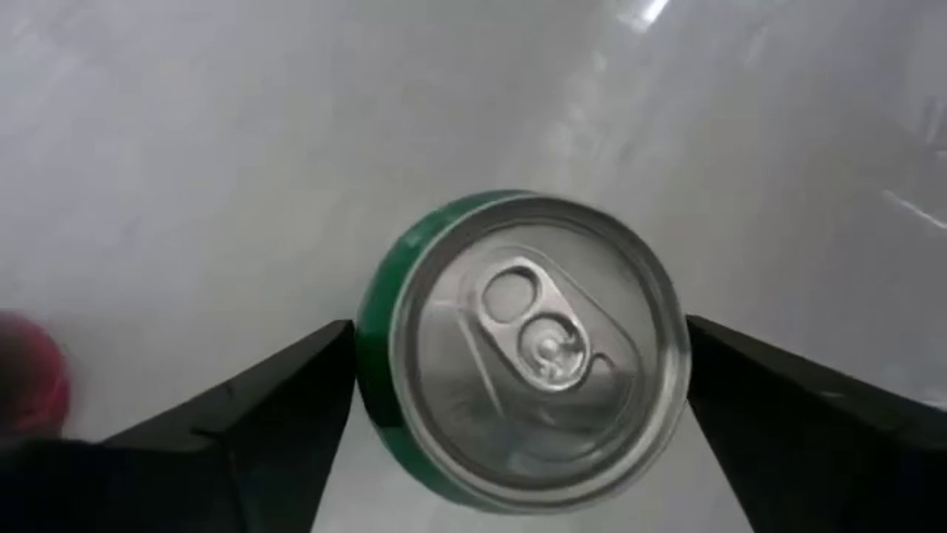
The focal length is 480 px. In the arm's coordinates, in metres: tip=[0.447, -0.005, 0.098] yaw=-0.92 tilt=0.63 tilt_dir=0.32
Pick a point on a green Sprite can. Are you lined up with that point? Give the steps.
Green Sprite can: at (524, 350)
Going straight down, the gripper lands at: (518, 350)
Error right in the image ≈ -0.005 m
Error up in the image ≈ -0.001 m
Image right, in the arm's axes = (cos(yaw), sin(yaw)) = (cos(-0.92), sin(-0.92)) = (0.606, -0.796)
Image up, in the arm's axes = (-sin(yaw), cos(yaw)) = (0.796, 0.606)
Move = error right * image right + error up * image up = -0.005 * (0.606, -0.796) + (-0.001) * (0.796, 0.606) = (-0.004, 0.003) m
New position = tip + move = (0.447, -0.005) + (-0.004, 0.003) = (0.443, -0.002) m
Length of the move = sqrt((-0.004)^2 + 0.003^2) = 0.005 m
Lined up (within 0.02 m)? 0.005 < 0.02, so yes
